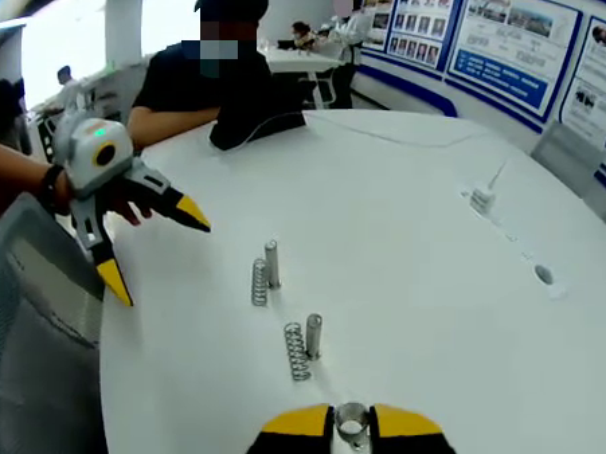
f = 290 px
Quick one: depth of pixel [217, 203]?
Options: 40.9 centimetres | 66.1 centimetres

40.9 centimetres

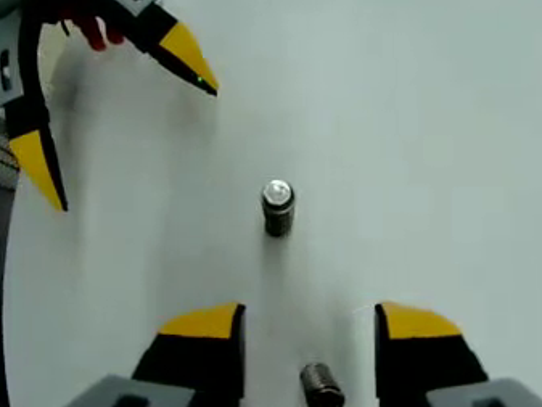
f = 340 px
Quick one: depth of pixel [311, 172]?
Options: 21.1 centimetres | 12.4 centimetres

21.1 centimetres

